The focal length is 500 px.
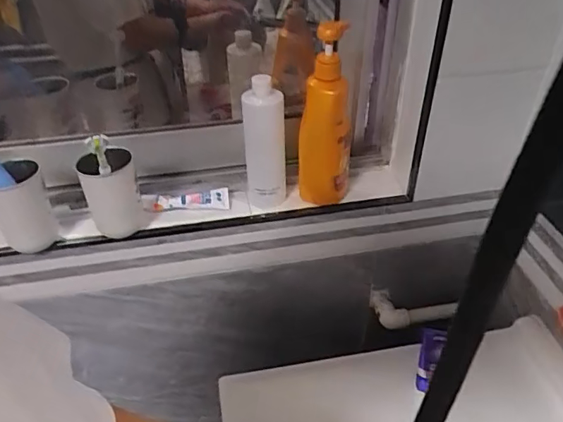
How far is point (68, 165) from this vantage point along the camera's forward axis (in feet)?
2.751

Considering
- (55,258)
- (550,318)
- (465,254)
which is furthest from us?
(465,254)

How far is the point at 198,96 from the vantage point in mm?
1865

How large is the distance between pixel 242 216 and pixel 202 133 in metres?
0.179

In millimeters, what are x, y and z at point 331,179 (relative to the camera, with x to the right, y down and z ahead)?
(81, -50, 802)

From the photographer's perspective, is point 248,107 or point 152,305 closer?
point 248,107

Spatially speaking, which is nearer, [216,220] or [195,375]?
[216,220]

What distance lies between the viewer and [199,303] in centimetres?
89.2

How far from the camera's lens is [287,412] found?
0.717 meters

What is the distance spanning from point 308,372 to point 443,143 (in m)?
0.486

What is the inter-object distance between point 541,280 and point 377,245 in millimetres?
270

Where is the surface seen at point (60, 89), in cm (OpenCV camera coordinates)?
(-41.1, -22.6, 92.7)

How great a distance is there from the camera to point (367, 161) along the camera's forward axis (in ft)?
3.135

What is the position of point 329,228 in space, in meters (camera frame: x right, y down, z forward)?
(0.082, 0.029, 0.848)

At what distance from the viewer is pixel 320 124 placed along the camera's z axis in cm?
76.1

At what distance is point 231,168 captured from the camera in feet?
2.909

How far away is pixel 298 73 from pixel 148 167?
1.083 ft

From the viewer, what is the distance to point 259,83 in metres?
0.728

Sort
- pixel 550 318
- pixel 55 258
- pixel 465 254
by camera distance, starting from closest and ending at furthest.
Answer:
pixel 55 258
pixel 550 318
pixel 465 254

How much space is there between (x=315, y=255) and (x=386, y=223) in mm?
136

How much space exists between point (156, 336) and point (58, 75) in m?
0.526

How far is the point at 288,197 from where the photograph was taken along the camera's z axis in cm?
82.7

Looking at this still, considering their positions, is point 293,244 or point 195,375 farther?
point 195,375
